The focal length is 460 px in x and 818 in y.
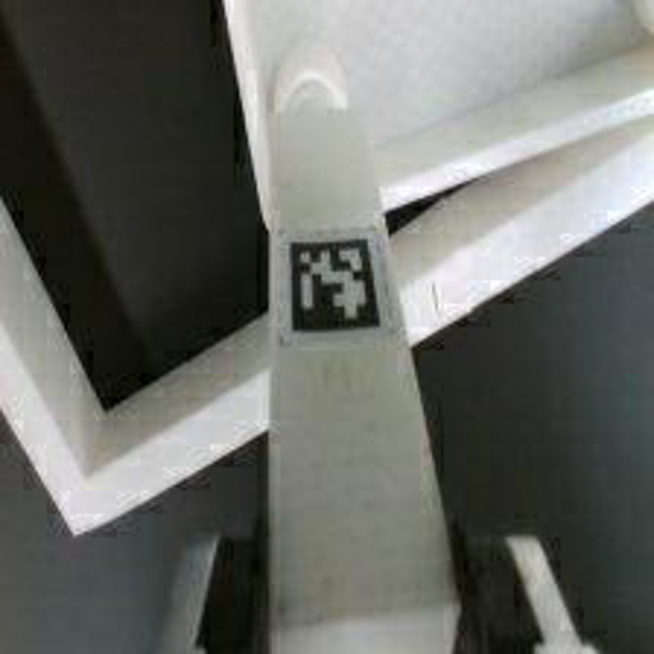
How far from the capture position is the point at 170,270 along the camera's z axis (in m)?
0.242

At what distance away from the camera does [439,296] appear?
0.222 metres

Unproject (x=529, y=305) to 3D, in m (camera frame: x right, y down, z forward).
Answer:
(0.113, -0.005, 0.264)

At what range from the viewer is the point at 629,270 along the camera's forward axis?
0.854 feet

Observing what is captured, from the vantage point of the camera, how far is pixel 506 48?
21.5 centimetres

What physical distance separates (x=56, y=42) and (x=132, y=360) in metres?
0.098

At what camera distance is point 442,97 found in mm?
220

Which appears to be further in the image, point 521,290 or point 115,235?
point 521,290

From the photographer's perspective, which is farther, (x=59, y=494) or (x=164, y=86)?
(x=59, y=494)

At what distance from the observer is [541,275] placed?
258 millimetres

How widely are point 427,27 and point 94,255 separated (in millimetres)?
176

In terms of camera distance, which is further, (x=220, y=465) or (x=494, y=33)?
(x=220, y=465)

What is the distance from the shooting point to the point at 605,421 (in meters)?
0.296

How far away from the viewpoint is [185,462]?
0.243 metres

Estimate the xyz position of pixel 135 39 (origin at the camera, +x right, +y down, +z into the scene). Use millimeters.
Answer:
(-87, -70, 205)

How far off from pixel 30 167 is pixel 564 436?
0.314 meters

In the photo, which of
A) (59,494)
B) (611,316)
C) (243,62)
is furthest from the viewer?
(611,316)

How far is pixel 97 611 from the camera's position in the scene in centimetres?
32.1

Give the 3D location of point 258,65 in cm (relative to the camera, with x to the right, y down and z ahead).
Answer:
(-3.1, -6.1, 19.7)

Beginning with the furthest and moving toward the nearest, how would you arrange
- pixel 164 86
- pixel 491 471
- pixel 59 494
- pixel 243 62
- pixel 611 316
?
pixel 491 471, pixel 611 316, pixel 59 494, pixel 164 86, pixel 243 62

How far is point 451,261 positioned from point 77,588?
0.896ft

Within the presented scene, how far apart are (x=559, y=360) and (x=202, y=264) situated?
209 millimetres

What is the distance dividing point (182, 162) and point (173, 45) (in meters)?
0.031
